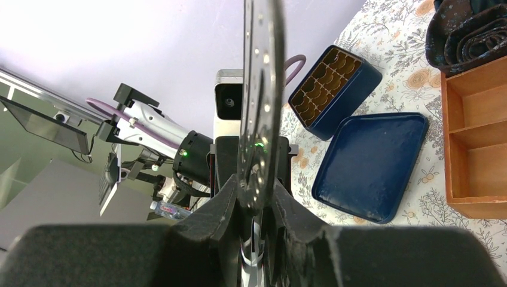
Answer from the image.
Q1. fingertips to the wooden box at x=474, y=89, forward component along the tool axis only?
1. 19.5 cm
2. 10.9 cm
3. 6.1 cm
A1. 1

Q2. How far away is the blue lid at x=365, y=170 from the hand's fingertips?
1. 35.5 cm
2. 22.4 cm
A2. 1

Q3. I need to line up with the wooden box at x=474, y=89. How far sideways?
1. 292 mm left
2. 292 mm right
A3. 2

